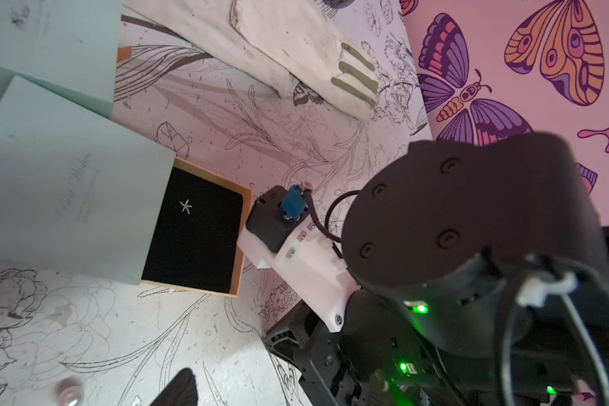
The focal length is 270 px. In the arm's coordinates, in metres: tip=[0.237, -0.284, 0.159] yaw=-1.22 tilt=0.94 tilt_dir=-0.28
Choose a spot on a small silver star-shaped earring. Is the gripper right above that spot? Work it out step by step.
Small silver star-shaped earring: pixel (185, 207)
Where the gripper would land: (162, 341)
Error right in the picture ≈ 0.001 m
Error up in the picture ≈ 0.096 m
Picture right, in the arm's axes = (cos(yaw), sin(yaw)) = (cos(-1.22), sin(-1.22)) = (0.344, -0.939)
Picture up, in the arm's axes = (-sin(yaw), cos(yaw)) = (0.939, 0.344)
Move = error right × picture right + error up × picture up = 0.001 × (0.344, -0.939) + 0.096 × (0.939, 0.344) = (0.090, 0.032) m
Goal = tip + move = (0.237, -0.284) + (0.090, 0.032) = (0.327, -0.252) m
Distance to move = √(0.090² + 0.032²) = 0.096 m
Lined up (within 0.02 m)? 0.096 ≥ 0.02, so no
